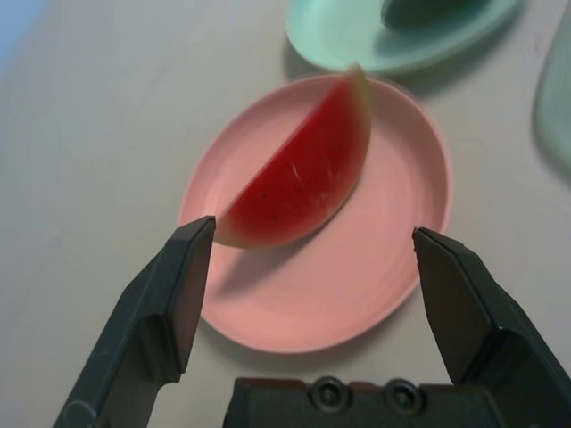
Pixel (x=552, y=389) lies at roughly 68 mm from the camera.
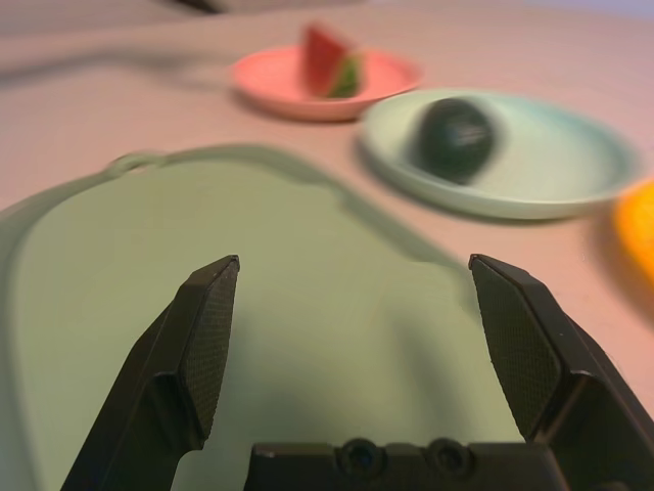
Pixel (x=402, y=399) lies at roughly 153 mm from the camera.
